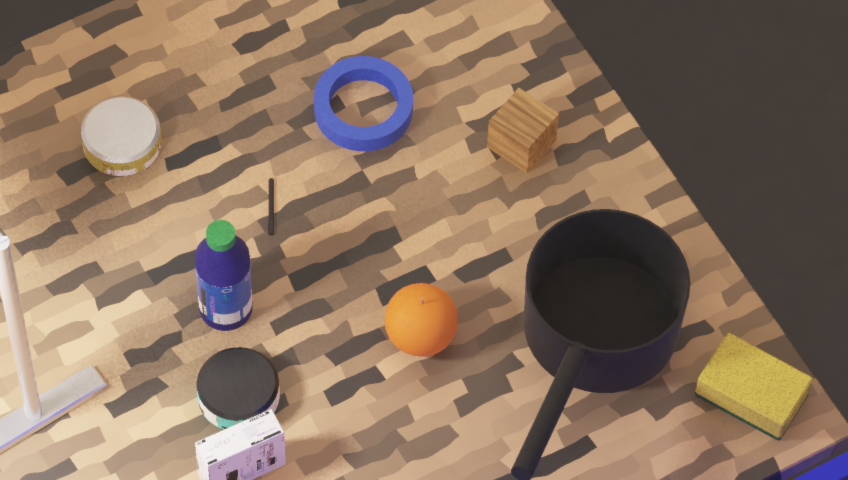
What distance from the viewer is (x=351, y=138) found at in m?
3.33

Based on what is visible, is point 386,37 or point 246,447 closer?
point 246,447

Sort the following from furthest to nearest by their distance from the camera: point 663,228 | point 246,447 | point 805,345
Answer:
point 805,345
point 663,228
point 246,447

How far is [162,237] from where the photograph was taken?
10.790ft

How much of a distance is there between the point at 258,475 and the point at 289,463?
3.5cm

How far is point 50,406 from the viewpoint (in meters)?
3.17

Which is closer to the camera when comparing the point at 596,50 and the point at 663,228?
the point at 663,228

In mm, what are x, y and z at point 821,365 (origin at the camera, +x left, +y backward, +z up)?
(-524, -4054, -166)

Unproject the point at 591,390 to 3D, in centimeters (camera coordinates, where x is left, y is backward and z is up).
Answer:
(-17.5, -320.4, -15.7)

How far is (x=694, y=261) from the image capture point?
3288mm

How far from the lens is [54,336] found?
10.584ft

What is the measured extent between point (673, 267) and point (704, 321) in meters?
0.08

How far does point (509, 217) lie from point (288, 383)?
0.31 m

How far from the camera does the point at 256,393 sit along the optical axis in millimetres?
3159

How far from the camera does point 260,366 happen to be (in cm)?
317.4

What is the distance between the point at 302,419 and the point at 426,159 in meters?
0.34

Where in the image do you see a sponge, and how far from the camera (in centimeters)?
(753, 386), 317.1 centimeters

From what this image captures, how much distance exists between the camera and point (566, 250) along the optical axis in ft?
10.68
